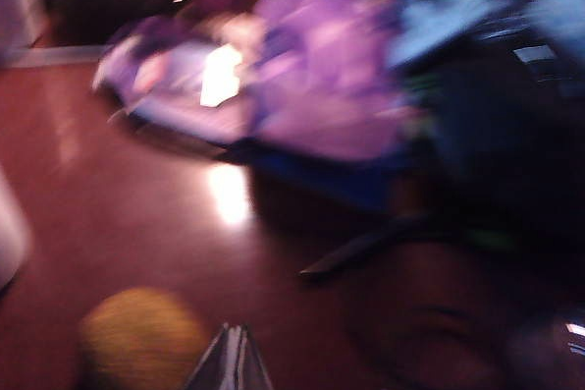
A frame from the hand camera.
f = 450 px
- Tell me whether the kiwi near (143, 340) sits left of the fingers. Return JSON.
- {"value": true}
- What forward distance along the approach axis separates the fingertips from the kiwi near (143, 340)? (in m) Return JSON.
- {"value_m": 0.071}
